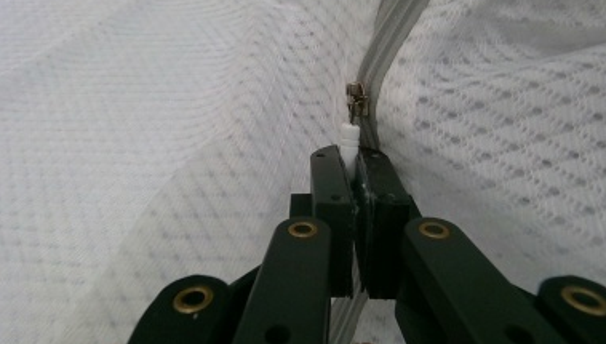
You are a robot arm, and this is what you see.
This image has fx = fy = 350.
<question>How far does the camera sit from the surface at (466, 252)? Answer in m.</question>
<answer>About 0.065 meters.</answer>
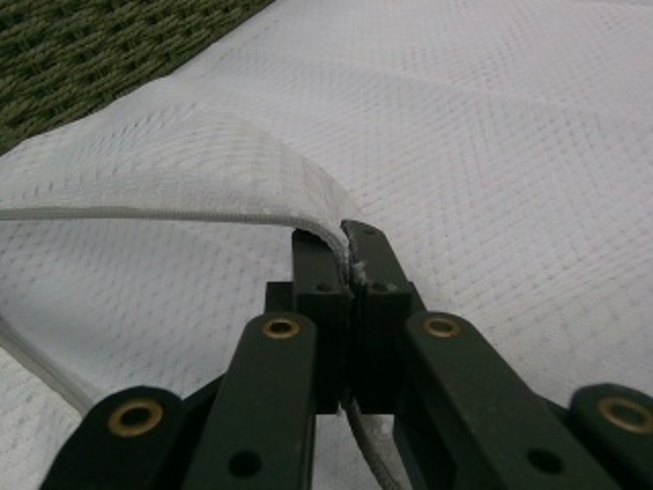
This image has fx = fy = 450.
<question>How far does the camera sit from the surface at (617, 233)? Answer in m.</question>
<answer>About 0.166 meters.</answer>
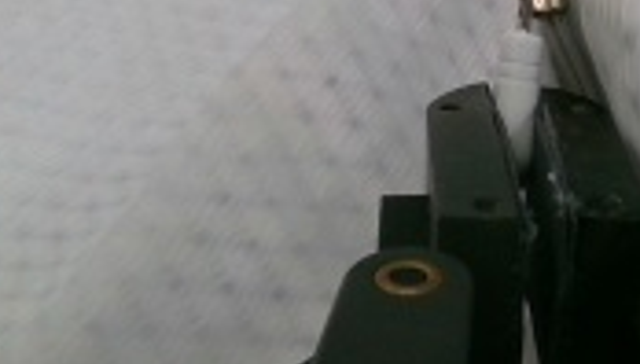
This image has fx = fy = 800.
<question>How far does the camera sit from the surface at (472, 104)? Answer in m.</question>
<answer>About 0.101 meters.</answer>
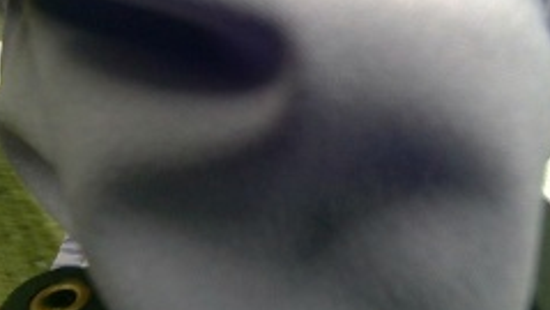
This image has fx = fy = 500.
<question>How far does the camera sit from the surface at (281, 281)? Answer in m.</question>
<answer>About 0.065 meters.</answer>
